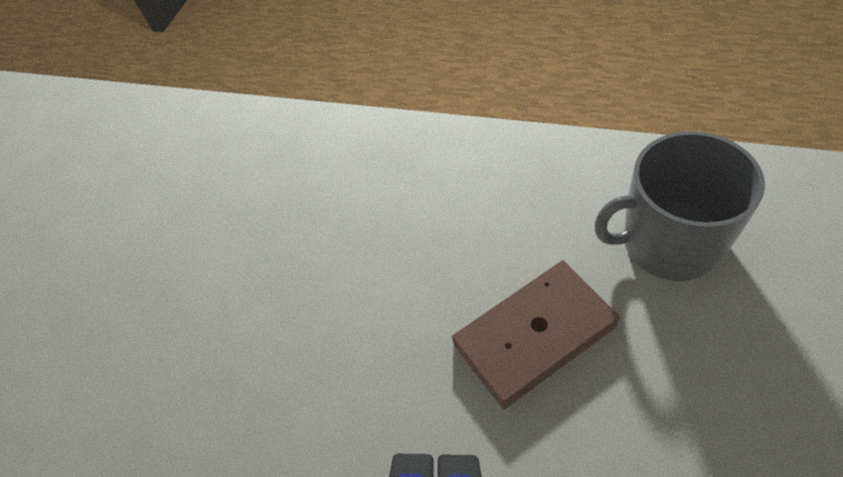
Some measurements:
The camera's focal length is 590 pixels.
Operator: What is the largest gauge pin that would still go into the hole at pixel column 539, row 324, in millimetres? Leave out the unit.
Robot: 13
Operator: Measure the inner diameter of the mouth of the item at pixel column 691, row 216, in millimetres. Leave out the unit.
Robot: 82
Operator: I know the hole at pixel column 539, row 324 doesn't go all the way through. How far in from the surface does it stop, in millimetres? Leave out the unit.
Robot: 17
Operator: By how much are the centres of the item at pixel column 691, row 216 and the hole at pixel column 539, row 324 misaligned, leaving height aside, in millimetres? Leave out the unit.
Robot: 144
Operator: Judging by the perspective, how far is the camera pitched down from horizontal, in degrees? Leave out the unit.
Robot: 56
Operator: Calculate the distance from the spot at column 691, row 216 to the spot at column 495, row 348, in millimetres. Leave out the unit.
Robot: 209
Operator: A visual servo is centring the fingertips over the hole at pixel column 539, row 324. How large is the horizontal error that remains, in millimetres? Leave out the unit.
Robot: 172
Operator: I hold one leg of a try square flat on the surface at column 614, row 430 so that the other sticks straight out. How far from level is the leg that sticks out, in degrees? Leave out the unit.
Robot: 90
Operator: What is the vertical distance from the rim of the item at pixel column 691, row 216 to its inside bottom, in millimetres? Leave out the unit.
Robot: 79
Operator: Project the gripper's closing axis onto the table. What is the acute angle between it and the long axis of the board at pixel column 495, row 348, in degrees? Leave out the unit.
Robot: 35
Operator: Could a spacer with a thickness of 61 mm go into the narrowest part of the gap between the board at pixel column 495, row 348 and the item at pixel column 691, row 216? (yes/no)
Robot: no
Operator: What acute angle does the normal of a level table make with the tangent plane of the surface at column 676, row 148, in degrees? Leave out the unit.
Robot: 1
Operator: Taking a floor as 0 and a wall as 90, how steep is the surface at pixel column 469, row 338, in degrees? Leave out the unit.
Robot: 0
